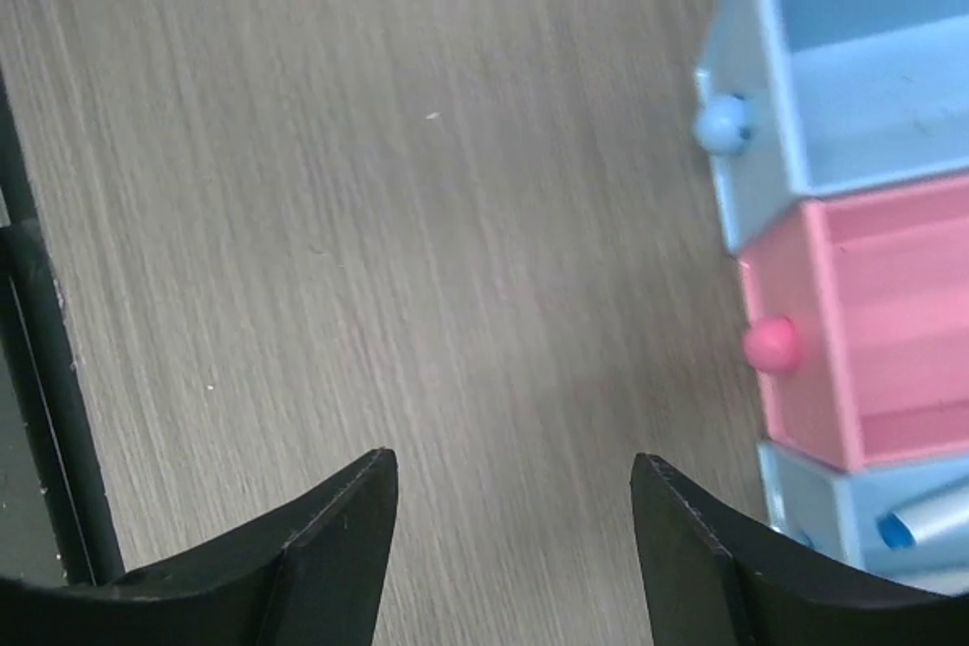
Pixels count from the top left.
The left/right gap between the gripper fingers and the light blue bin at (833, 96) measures 12 centimeters right.
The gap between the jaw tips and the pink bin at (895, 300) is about 17 centimeters.
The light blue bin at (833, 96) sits 23 centimeters from the camera.
